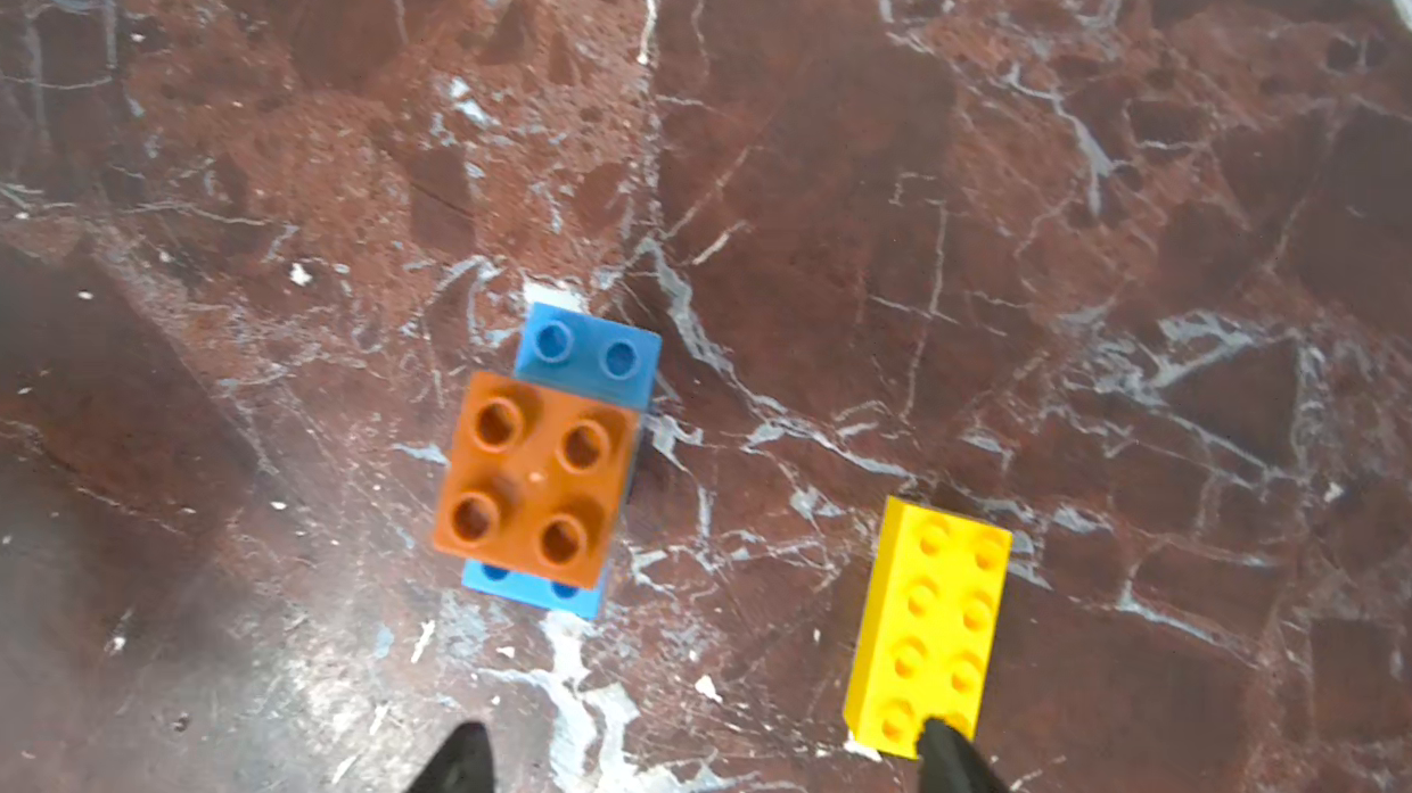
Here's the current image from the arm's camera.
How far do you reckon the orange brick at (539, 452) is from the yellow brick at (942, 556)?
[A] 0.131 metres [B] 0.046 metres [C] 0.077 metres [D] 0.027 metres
A
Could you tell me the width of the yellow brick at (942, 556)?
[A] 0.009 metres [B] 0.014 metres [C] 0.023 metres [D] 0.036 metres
D
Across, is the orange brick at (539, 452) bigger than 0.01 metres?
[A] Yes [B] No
A
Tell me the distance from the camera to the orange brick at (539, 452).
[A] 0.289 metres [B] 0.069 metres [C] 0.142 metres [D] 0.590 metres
C
